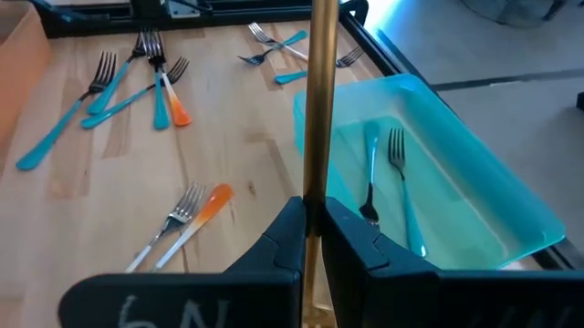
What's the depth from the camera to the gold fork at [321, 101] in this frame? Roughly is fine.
The depth of the gold fork at [321, 101] is 9 cm.
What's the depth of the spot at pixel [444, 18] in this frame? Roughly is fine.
The depth of the spot at pixel [444, 18] is 265 cm.
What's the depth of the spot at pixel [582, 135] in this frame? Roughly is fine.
The depth of the spot at pixel [582, 135] is 181 cm.
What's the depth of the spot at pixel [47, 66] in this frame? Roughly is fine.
The depth of the spot at pixel [47, 66] is 44 cm.
